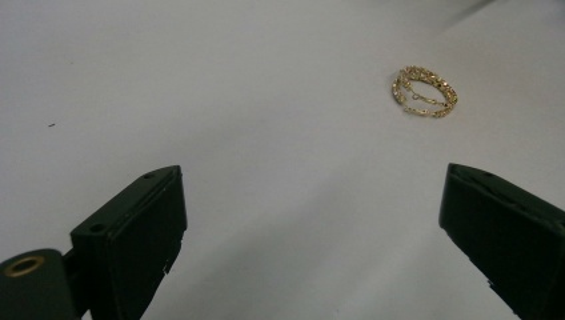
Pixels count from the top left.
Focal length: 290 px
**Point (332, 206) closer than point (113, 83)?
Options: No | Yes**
Yes

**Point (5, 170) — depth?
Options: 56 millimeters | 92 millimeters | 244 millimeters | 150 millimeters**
150 millimeters

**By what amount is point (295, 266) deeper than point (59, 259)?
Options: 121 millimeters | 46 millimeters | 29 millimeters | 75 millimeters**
75 millimeters

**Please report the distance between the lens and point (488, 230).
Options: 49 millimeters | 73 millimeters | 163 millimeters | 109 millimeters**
73 millimeters

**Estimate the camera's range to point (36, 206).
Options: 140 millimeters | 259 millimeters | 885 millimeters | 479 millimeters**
140 millimeters

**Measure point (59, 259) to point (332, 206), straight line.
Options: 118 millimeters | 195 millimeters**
118 millimeters

